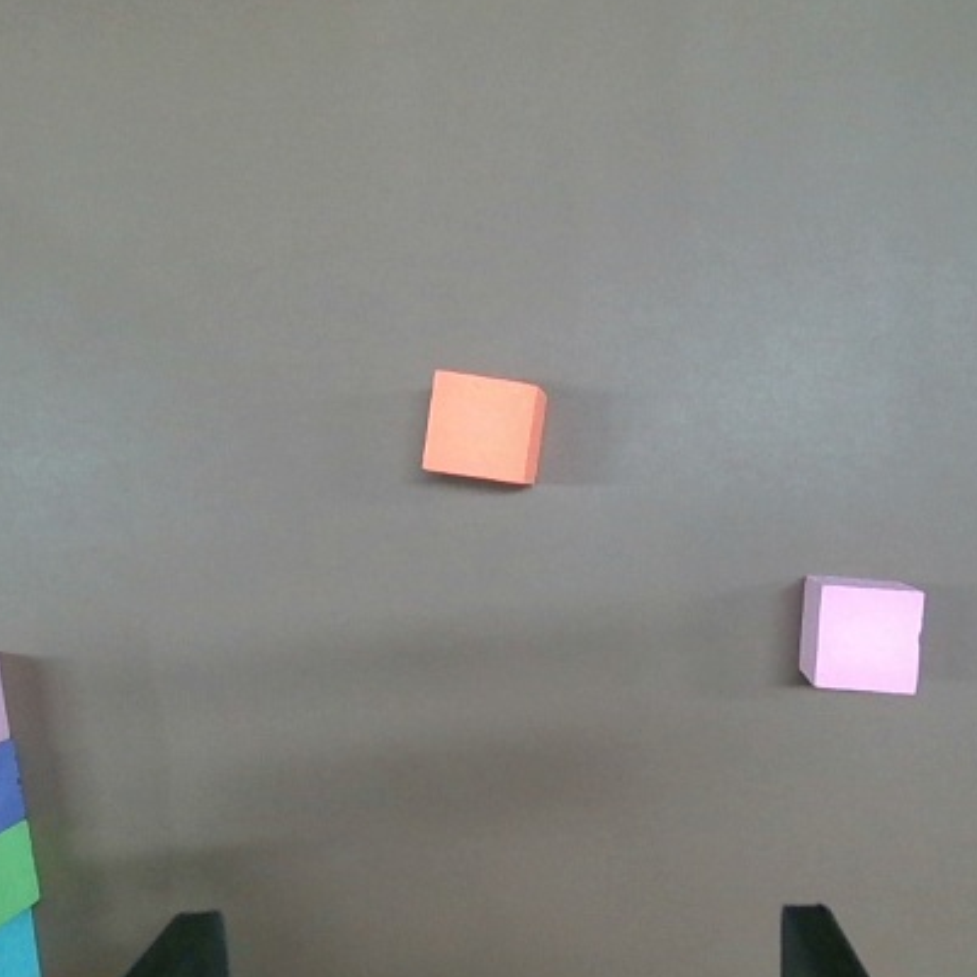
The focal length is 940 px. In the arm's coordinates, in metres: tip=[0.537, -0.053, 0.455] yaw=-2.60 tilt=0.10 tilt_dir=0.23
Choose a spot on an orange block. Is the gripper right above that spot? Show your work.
Orange block: pixel (484, 421)
Going straight down, the gripper lands at: (614, 608)
Error right in the picture ≈ -0.072 m
Error up in the picture ≈ 0.118 m
Picture right, in the arm's axes = (cos(yaw), sin(yaw)) = (cos(-2.60), sin(-2.60)) = (-0.857, -0.516)
Picture up, in the arm's axes = (-sin(yaw), cos(yaw)) = (0.516, -0.857)
Move = error right * picture right + error up * picture up = -0.072 * (-0.857, -0.516) + 0.118 * (0.516, -0.857) = (0.123, -0.064) m
Target = tip + move = (0.537, -0.053) + (0.123, -0.064) = (0.660, -0.117) m
Distance to move = sqrt(0.123^2 + (-0.064)^2) = 0.139 m
Lined up (within 0.02 m)? 0.139 >= 0.02, so no
